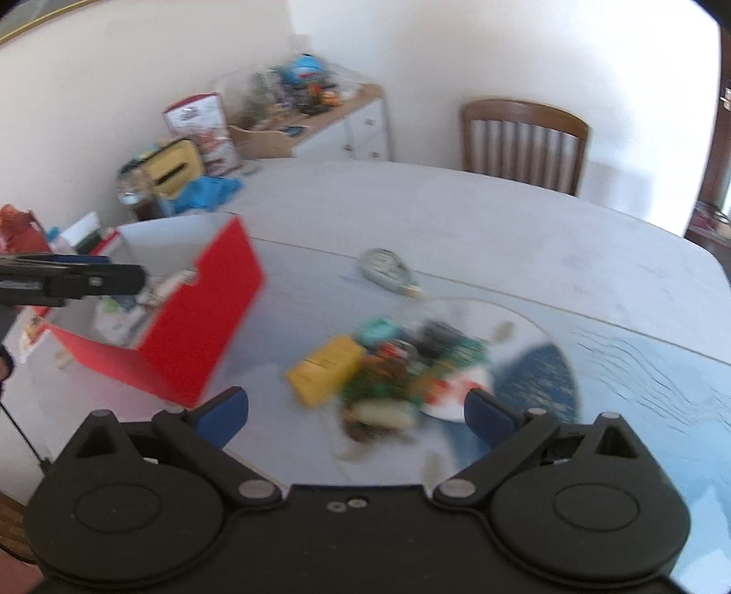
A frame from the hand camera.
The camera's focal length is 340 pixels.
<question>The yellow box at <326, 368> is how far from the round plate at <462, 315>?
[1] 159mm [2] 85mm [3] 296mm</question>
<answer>1</answer>
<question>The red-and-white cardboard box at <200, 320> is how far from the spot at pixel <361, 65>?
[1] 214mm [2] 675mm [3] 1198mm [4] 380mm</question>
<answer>3</answer>
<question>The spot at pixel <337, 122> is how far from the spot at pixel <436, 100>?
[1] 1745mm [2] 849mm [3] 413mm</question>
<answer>3</answer>
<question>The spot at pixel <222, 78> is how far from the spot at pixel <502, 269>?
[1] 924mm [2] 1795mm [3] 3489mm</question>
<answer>1</answer>
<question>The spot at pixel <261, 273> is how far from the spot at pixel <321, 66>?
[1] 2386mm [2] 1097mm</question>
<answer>2</answer>
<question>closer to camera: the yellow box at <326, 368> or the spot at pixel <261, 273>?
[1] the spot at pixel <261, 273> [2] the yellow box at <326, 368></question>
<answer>2</answer>
